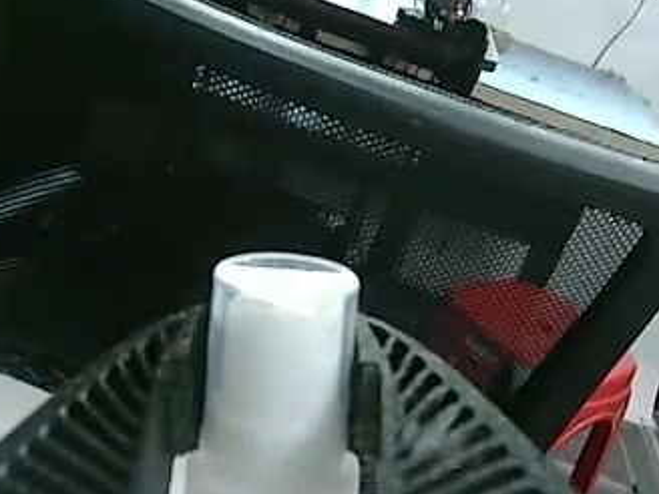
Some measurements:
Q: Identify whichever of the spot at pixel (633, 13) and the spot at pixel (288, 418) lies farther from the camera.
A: spot at pixel (633, 13)
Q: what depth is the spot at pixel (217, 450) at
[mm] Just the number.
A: 126
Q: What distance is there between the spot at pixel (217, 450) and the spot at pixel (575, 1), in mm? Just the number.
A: 2011
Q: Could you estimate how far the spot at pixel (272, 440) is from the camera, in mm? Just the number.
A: 124
